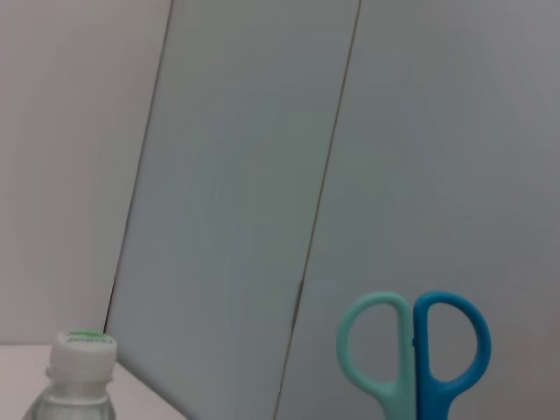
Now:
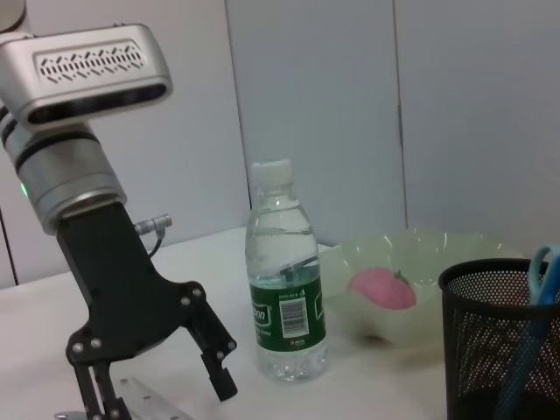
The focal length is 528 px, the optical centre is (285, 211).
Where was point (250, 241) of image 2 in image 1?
out of view
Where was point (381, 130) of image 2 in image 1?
[275, 295]
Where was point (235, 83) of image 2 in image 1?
[136, 177]
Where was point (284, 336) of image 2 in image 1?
out of view
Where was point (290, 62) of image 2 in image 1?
[200, 178]
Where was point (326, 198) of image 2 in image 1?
[192, 347]
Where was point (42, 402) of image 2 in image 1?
out of view
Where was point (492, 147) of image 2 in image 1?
[394, 370]
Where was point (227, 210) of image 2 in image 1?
[75, 318]
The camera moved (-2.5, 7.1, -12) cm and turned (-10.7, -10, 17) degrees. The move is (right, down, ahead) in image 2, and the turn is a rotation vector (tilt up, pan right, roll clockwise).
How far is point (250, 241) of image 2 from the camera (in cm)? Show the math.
Same point in image 1: out of view, so can't triangulate
Estimated depth ≈ 42.1 cm
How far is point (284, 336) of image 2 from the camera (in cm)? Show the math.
Same point in image 1: out of view, so can't triangulate
Estimated depth ≈ 41.6 cm
